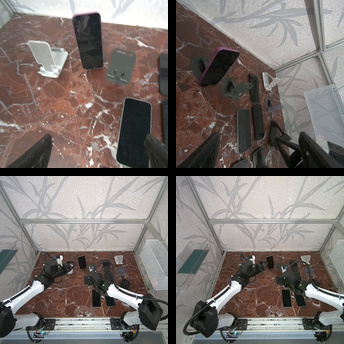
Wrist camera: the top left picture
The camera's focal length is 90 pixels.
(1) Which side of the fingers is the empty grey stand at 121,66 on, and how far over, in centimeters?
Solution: Right by 6.6 cm
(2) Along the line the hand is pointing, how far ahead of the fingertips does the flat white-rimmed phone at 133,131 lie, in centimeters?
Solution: 9.7 cm
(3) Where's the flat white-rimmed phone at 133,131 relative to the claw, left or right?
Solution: Right
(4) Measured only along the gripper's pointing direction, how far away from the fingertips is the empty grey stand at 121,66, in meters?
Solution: 0.181 m
